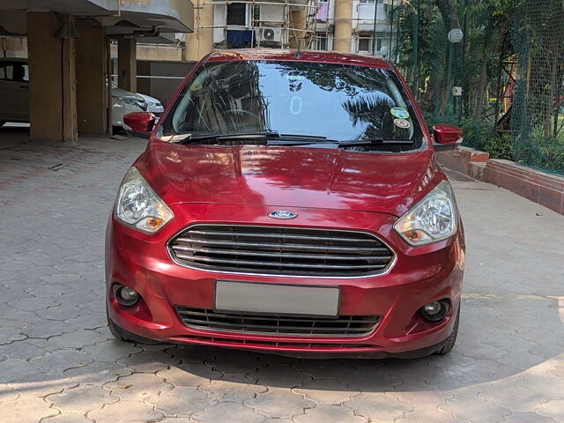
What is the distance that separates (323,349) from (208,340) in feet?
1.81

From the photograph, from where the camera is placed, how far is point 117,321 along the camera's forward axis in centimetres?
345

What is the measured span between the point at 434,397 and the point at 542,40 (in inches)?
308

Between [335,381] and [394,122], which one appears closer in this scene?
[335,381]

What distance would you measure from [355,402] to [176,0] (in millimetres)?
13764

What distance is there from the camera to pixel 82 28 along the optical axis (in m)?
16.6

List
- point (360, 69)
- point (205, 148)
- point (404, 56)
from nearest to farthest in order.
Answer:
point (205, 148) → point (360, 69) → point (404, 56)

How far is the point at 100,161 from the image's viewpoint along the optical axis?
1252cm

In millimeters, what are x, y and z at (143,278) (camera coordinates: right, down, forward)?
(-652, 313, 3238)

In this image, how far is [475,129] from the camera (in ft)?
43.0

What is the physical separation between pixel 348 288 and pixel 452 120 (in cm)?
1184

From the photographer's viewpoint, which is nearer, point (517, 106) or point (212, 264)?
point (212, 264)

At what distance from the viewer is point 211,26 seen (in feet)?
111

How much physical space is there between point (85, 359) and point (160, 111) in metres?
16.1

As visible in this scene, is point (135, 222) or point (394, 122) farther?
point (394, 122)

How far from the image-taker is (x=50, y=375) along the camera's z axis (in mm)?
3469

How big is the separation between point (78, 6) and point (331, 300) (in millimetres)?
10292

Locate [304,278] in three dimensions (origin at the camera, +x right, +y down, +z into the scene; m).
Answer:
(0.10, 0.31, 3.13)

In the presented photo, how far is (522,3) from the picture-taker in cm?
1027

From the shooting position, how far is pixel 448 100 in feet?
48.7

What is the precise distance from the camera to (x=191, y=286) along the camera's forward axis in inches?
124

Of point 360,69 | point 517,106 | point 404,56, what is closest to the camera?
point 360,69

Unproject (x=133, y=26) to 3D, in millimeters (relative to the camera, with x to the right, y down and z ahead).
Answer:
(-3691, -4589, 17125)
